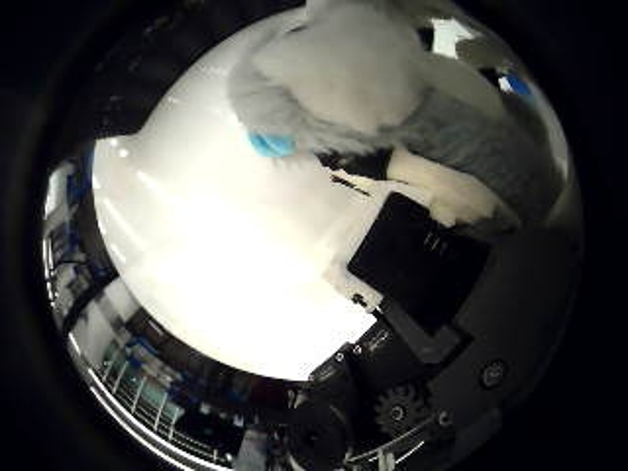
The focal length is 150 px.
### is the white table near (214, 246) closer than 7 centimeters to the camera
no

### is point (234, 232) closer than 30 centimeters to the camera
yes

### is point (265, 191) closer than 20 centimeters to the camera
yes

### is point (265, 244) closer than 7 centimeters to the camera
no

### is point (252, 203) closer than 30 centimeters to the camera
yes

